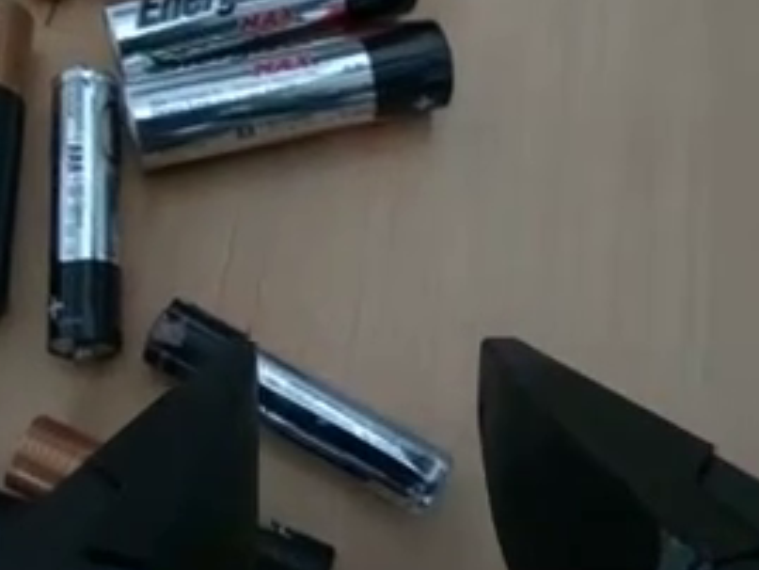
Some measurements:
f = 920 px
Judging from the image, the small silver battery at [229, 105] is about 4.7 cm long.
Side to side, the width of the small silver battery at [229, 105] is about 1.3 cm.
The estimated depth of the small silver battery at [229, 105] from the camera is 13.1 cm.
